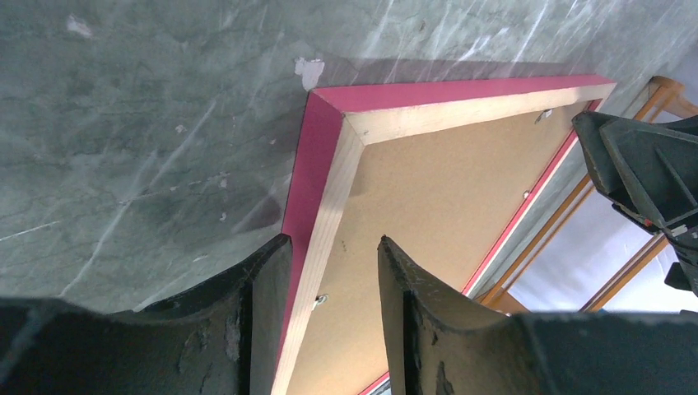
Quick one: lateral offset from the jaws to the brown backing board near (442, 181)?
A. 6 centimeters to the right B. 6 centimeters to the left
A. 6 centimeters to the right
In the direction the fingers point, how far is the brown backing board near (442, 181) ahead of the jaws?
A. 12 centimeters B. 21 centimeters C. 7 centimeters D. 37 centimeters
C. 7 centimeters
